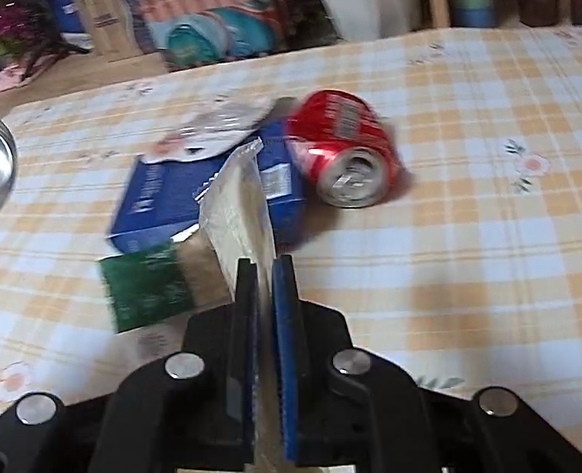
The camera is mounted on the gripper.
does the camera sit more than 70 centimeters from the white foil lid located at (215,127)
Return a boolean.
False
How far into the scene is the red can located at (344,150), counting from the camera? Answer in cm. Round it.
33
How far back from the lens is the checked tablecloth located at (566,218)? Answer in cm. Round it.
30
Which object lies further away from the lens, the green packet located at (153,287) or the blue box located at (184,196)?
blue box
depth check: the spot at (360,182) beyond the spot at (397,153)? Return a boolean.
False
